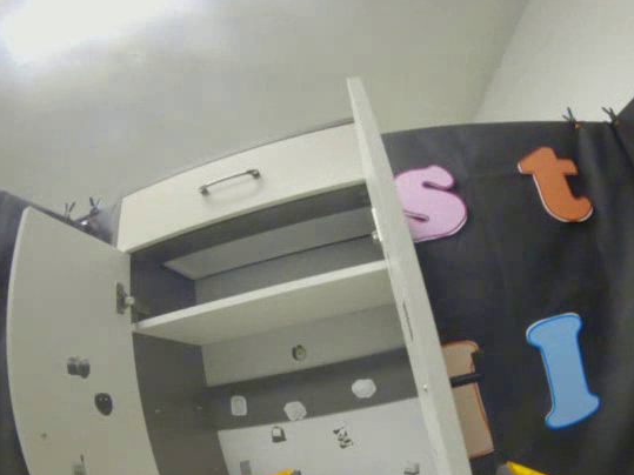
How far away from the viewer does the spot at pixel x=257, y=164 sit?
27.5 in
How far away from the viewer does the spot at pixel x=366, y=420 sit?
26.5 in
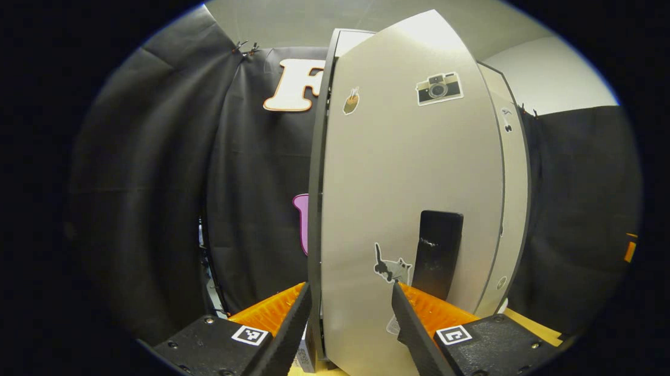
How far away from the viewer does the spot at pixel x=213, y=82 sit?
18.9 in
How far away from the viewer does the spot at pixel x=294, y=89 sit?
24.5 in
